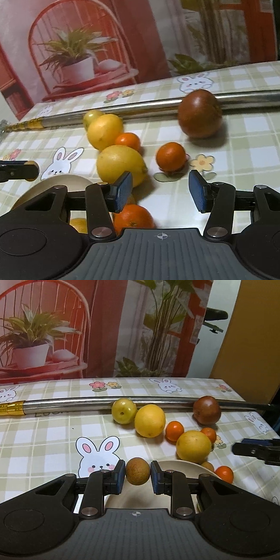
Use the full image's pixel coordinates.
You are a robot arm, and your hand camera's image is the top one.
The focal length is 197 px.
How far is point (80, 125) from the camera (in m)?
0.401
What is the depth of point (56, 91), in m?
0.748
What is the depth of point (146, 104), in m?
0.331
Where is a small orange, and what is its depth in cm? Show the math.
Pixel: (171, 156)
Edge pixels: (157, 164), (185, 151)
Size in pixels = sqrt((185 - 157)**2 + (164 - 151)**2) = 31 px
Real size ~ 3.7 cm
Distance = focal length * real size / size in pixels = 197 * 3.7 / 31 = 23.5 cm
